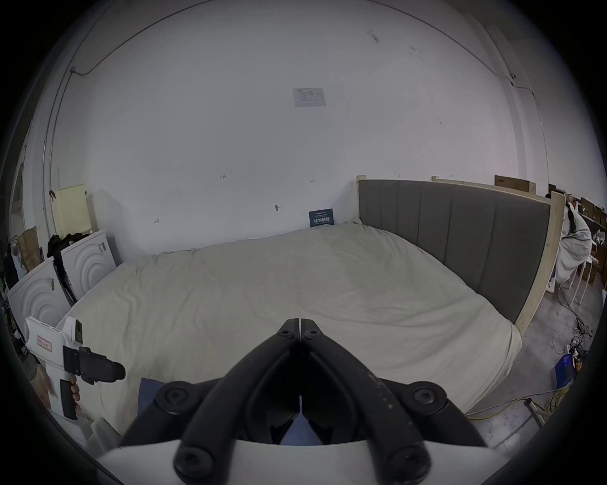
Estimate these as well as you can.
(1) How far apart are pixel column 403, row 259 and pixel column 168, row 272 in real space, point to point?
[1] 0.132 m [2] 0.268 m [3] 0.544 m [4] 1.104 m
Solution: [4] 1.104 m
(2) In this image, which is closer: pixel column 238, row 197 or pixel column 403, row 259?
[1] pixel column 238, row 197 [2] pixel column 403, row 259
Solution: [2] pixel column 403, row 259
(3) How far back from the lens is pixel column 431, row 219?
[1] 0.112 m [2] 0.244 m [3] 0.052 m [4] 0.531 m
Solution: [4] 0.531 m
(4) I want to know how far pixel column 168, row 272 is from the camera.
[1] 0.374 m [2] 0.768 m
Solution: [2] 0.768 m
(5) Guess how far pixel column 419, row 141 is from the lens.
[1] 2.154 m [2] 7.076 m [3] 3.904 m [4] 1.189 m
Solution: [4] 1.189 m
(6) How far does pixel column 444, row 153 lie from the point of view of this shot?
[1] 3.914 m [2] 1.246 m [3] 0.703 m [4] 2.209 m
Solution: [2] 1.246 m
